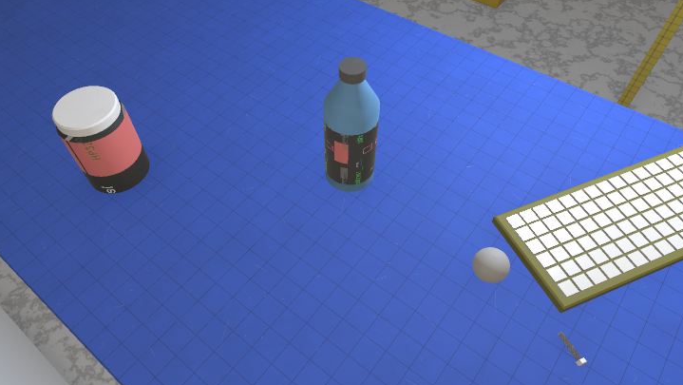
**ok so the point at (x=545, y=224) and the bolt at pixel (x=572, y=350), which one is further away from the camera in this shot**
the point at (x=545, y=224)

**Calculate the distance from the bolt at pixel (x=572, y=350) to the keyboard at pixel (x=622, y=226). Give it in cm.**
around 17.4 cm

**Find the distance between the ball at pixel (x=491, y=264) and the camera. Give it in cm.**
around 53.9 cm

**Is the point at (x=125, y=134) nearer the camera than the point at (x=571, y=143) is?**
yes

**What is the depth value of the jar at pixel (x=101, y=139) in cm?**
around 55.8 cm

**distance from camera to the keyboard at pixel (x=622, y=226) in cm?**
around 59.5 cm

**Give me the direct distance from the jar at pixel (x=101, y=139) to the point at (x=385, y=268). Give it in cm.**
around 36.8 cm

